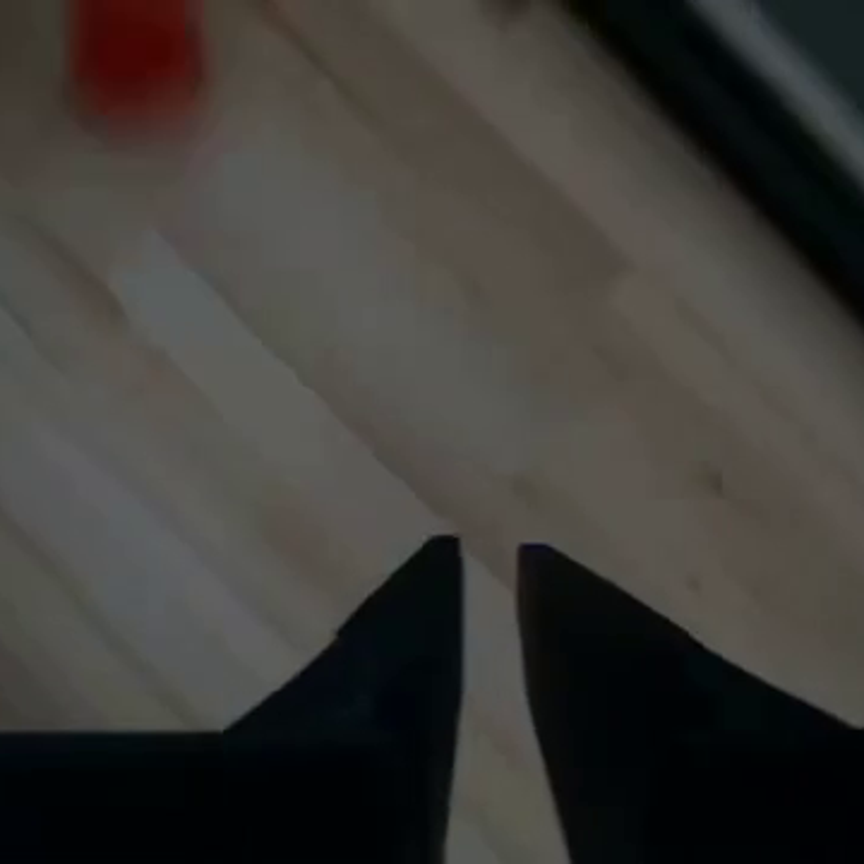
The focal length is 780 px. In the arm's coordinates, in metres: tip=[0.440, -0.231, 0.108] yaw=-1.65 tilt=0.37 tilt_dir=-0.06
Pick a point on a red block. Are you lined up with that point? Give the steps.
Red block: pixel (135, 56)
Going straight down, the gripper lands at: (461, 504)
Gap right in the image: about -0.095 m
Gap up in the image: about 0.130 m
Image right, in the arm's axes = (cos(yaw), sin(yaw)) = (cos(-1.65), sin(-1.65)) = (-0.079, -0.997)
Image up, in the arm's axes = (-sin(yaw), cos(yaw)) = (0.997, -0.079)
Move = gap right * image right + gap up * image up = -0.095 * (-0.079, -0.997) + 0.130 * (0.997, -0.079) = (0.137, 0.084) m
New position = tip + move = (0.440, -0.231) + (0.137, 0.084) = (0.577, -0.147) m
Length of the move = sqrt(0.137^2 + 0.084^2) = 0.161 m
Lined up (within 0.02 m)? 0.161 >= 0.02, so no
